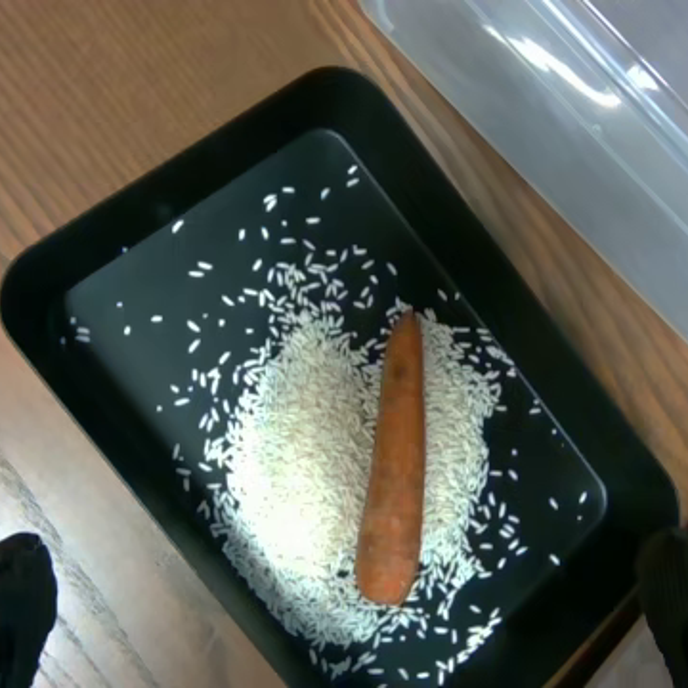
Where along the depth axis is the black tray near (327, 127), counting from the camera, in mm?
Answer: 305 mm
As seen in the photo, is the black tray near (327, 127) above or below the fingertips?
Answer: above
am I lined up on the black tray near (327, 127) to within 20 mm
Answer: no
